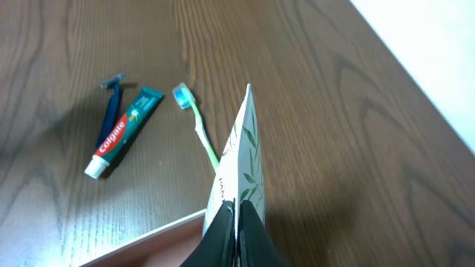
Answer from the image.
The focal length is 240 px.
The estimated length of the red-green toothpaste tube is 14 cm.
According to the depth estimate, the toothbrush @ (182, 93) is 35 cm from the camera.
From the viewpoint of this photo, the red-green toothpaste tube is 35 cm away.
